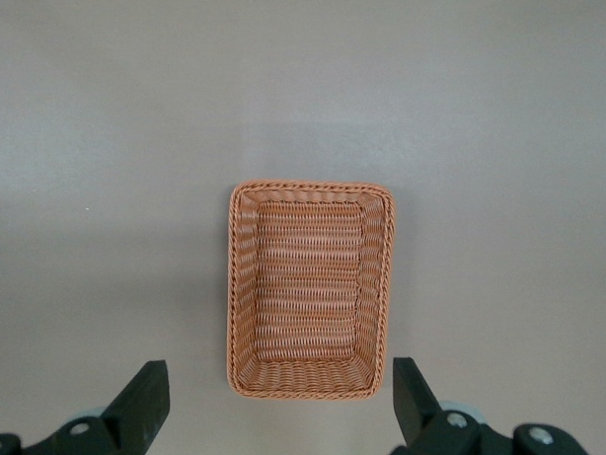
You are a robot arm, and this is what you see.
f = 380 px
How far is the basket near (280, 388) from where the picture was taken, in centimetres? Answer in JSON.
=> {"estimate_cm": 61}
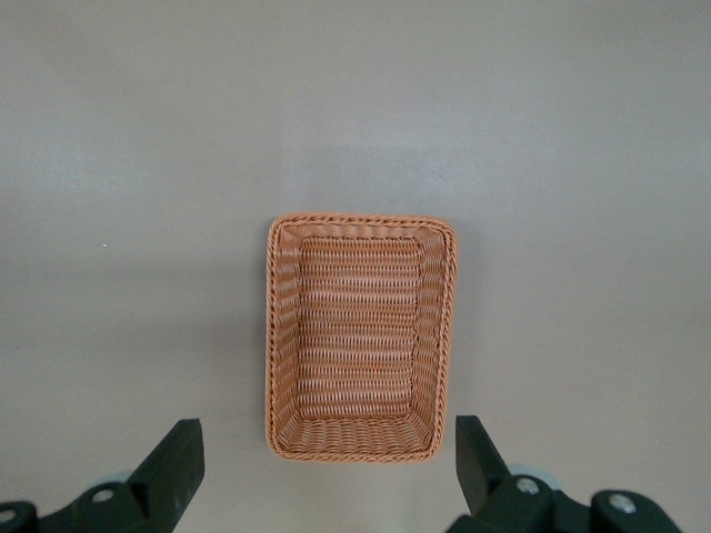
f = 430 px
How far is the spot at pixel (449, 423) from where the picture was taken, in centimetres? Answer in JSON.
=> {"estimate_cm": 65}
